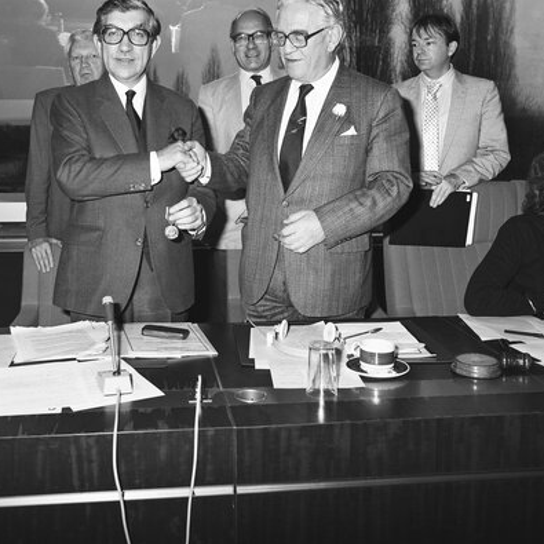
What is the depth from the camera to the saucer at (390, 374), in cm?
176.1
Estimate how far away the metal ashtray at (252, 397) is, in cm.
162.5
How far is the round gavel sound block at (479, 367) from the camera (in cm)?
175.5
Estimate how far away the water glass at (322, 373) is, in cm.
165.5
